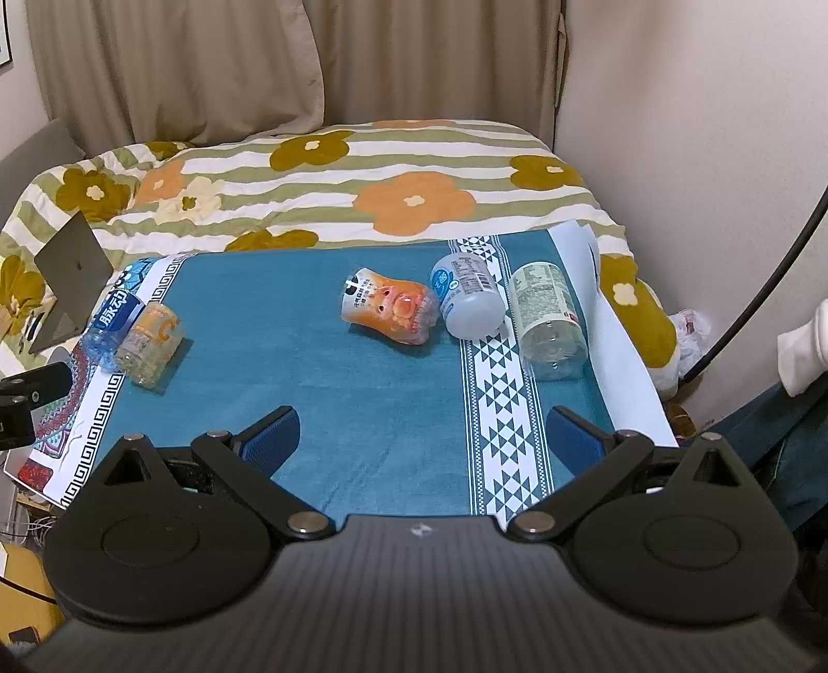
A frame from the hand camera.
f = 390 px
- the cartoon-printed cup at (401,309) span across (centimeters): 5
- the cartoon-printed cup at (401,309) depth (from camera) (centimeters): 35
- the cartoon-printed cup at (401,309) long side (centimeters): 9
